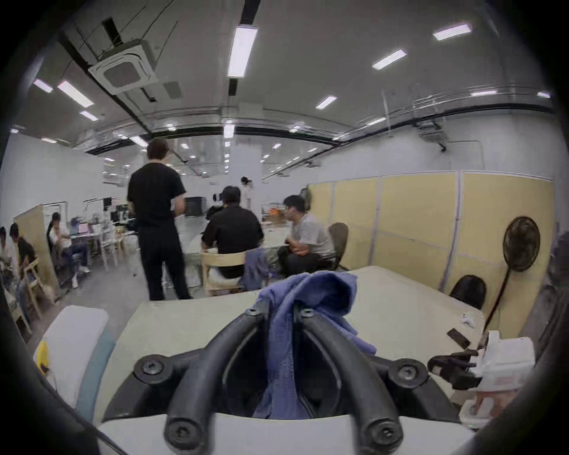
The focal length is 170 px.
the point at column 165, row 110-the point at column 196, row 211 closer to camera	point at column 165, row 110
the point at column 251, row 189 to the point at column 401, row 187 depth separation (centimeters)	489
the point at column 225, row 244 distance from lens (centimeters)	132
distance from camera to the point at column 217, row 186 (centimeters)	740
